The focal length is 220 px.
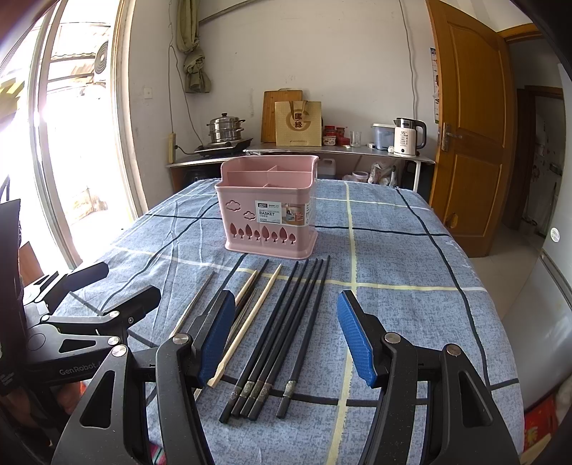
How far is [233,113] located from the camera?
161.6 centimetres

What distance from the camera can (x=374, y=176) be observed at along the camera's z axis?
1.471m

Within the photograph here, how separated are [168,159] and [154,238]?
1.336 meters

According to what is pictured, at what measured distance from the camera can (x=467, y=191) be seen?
1099 millimetres

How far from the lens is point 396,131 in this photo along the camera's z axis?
108.1 centimetres

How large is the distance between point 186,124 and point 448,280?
1933mm

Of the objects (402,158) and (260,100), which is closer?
(402,158)

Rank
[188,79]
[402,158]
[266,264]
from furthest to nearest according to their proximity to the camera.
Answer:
[188,79], [402,158], [266,264]

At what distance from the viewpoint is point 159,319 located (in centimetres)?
23.2

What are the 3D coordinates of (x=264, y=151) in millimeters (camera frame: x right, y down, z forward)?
(-125, -555, 1296)

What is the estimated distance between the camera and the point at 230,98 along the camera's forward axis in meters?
1.547

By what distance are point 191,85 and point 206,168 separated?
2.617 ft

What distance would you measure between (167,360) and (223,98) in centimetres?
200.9

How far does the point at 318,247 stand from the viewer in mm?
359

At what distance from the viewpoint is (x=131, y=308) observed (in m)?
0.116

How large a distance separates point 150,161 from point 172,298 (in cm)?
143.3

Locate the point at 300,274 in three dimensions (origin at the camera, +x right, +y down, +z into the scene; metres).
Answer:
(0.022, 0.046, 0.298)

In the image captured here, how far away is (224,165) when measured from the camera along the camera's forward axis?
0.341 metres

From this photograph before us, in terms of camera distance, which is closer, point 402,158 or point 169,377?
point 169,377

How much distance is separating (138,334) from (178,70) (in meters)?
1.924

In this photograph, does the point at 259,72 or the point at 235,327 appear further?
the point at 259,72

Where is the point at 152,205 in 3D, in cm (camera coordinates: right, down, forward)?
(-96.1, -25.6, 138.0)

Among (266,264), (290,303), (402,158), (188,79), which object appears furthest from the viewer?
(188,79)
